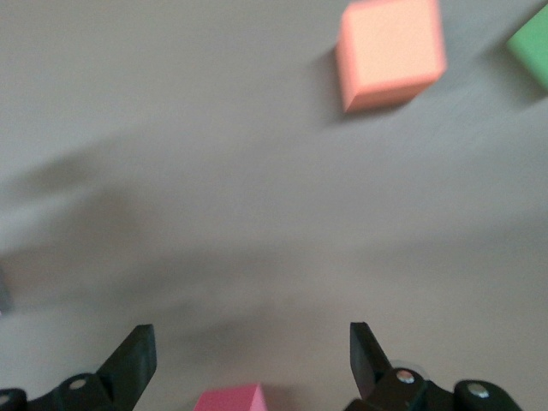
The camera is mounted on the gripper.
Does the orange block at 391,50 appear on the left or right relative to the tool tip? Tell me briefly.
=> The answer is right.
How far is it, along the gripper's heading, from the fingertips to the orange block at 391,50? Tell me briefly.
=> Looks like 7.9 centimetres.
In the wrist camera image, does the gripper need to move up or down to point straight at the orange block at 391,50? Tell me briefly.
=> Up in the wrist-cam view.
